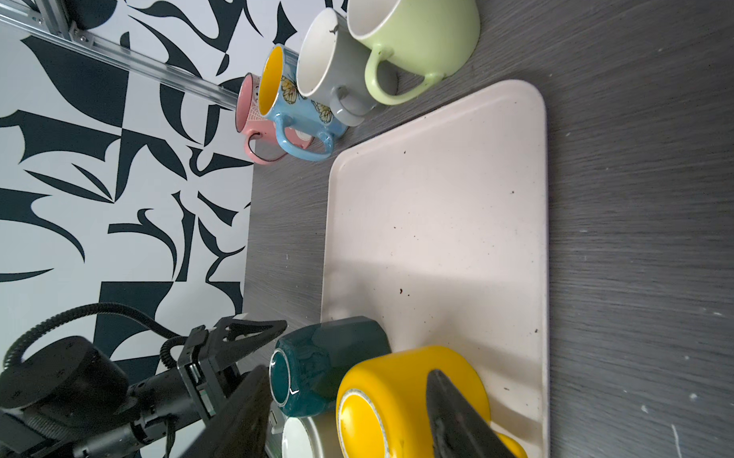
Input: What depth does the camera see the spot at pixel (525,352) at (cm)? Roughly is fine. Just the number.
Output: 20
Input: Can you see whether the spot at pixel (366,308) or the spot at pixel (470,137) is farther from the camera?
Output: spot at pixel (366,308)
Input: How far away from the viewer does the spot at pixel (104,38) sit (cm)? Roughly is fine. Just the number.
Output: 54
